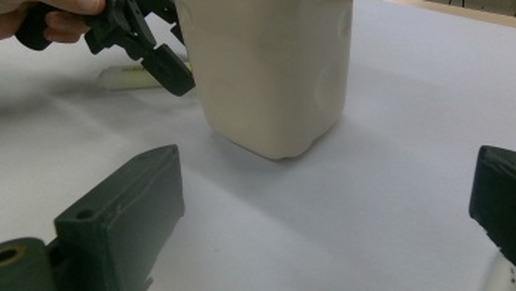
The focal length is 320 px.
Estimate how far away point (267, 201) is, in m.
0.184
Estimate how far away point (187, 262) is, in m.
0.156
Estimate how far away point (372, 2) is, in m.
0.438
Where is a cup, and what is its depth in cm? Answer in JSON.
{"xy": [264, 8], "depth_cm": 13.9}
